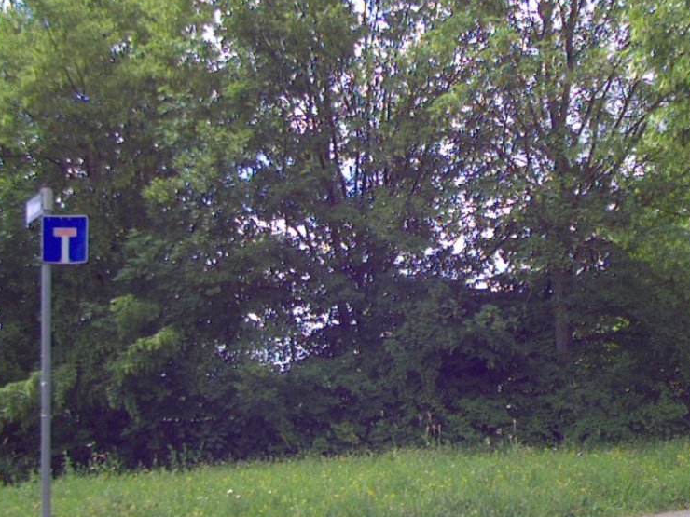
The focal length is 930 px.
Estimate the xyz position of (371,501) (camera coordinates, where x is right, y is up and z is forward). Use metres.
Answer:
(0.26, -2.17, 8.44)

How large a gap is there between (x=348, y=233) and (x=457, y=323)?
8.75ft

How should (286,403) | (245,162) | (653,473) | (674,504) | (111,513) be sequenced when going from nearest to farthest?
1. (111,513)
2. (674,504)
3. (653,473)
4. (286,403)
5. (245,162)

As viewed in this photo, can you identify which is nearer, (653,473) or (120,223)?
(653,473)

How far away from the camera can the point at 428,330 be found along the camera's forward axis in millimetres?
16159

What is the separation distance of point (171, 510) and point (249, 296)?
9.13m

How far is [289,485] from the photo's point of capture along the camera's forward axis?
9192 millimetres

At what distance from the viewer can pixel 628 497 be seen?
9.12m

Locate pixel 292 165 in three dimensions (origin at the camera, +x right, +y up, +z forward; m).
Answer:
(-1.18, 1.99, 21.16)

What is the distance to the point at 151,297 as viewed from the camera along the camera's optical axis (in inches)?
671

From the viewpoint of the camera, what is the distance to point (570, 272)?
17516 millimetres

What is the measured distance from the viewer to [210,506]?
330 inches

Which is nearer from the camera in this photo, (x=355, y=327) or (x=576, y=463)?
(x=576, y=463)

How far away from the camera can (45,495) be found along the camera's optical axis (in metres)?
10.4

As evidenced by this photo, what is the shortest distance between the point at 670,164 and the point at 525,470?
9.70m

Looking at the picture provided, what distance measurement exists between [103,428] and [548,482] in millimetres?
10230

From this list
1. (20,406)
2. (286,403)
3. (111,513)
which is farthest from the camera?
(286,403)

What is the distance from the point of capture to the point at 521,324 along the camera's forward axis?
18.7 metres

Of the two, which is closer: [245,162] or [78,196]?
[78,196]

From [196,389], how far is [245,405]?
1779 millimetres

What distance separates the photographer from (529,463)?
1013cm

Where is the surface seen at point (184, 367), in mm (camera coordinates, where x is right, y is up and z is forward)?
(-2751, -1802, 15778)

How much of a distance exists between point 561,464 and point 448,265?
9385 millimetres
